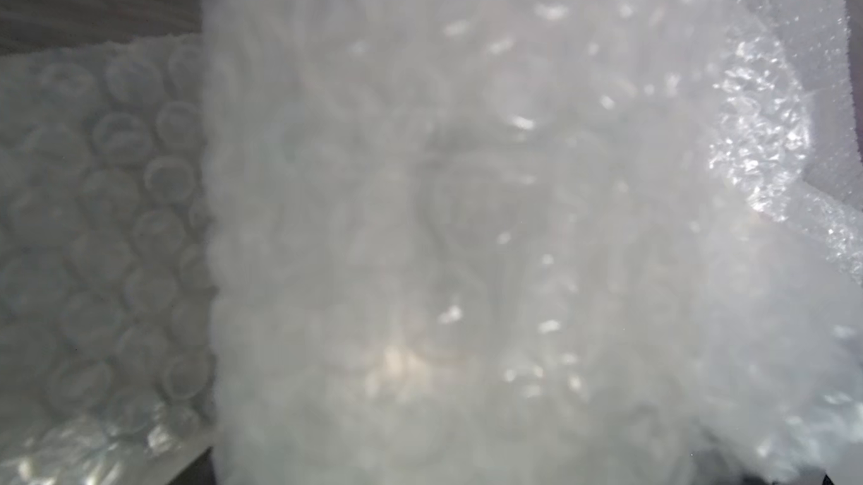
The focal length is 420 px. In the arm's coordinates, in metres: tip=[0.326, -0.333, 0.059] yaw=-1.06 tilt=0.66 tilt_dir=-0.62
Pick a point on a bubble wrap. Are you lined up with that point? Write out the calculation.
Bubble wrap: pixel (26, 283)
Going straight down, the gripper lands at: (388, 368)
Error right in the image ≈ -0.071 m
Error up in the image ≈ 0.040 m
Image right, in the arm's axes = (cos(yaw), sin(yaw)) = (cos(-1.06), sin(-1.06)) = (0.489, -0.872)
Image up, in the arm's axes = (-sin(yaw), cos(yaw)) = (0.872, 0.489)
Move = error right × image right + error up × image up = -0.071 × (0.489, -0.872) + 0.040 × (0.872, 0.489) = (0.000, 0.081) m
New position = tip + move = (0.326, -0.333) + (0.000, 0.081) = (0.326, -0.252) m
Length of the move = √(0.000² + 0.081²) = 0.081 m
Lined up (within 0.02 m)? 0.081 ≥ 0.02, so no
